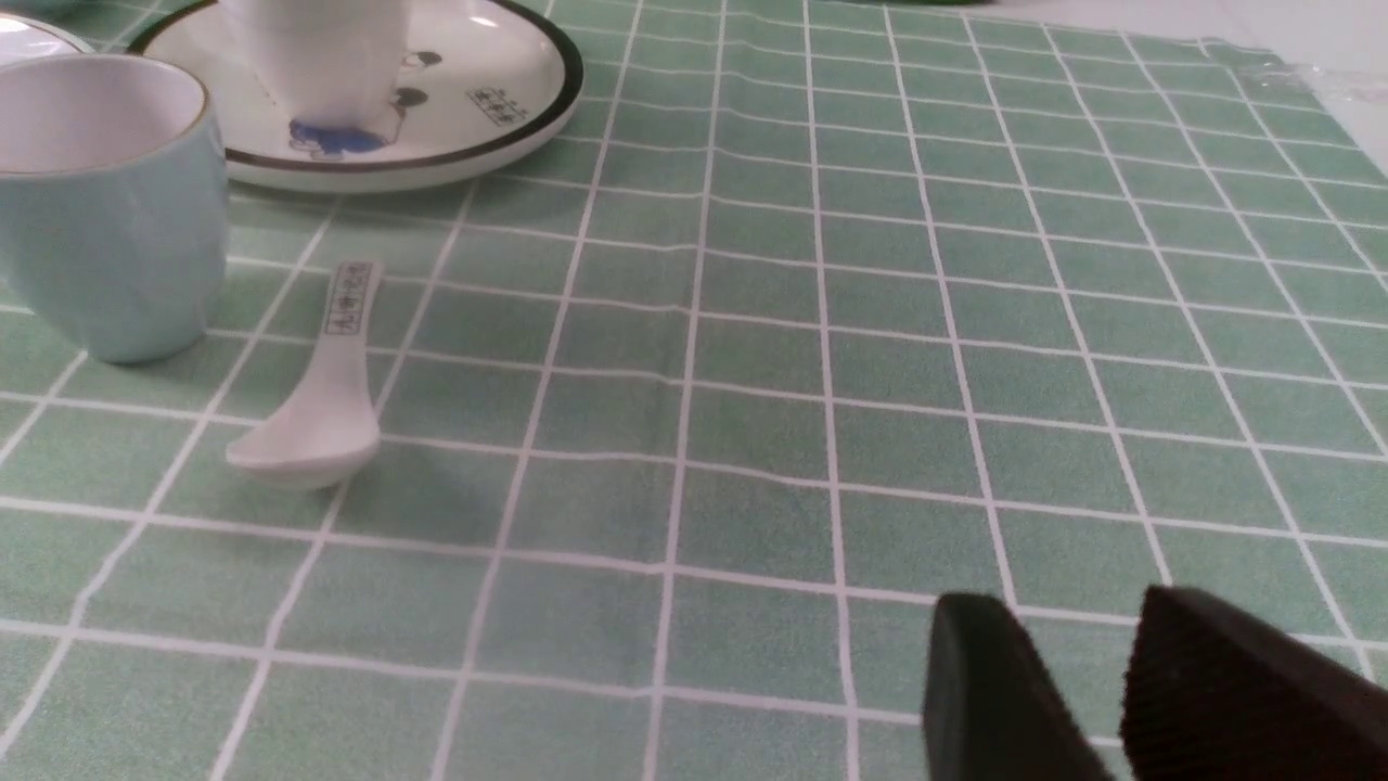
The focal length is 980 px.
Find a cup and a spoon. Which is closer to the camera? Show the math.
Cup: at (117, 101), depth ≈ 30.1 cm
Spoon: at (316, 443), depth ≈ 27.1 cm
Depths: 27.1 < 30.1
Closer to the camera: spoon
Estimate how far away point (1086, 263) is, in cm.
40.1
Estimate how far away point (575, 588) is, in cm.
26.3
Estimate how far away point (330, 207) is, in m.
0.383
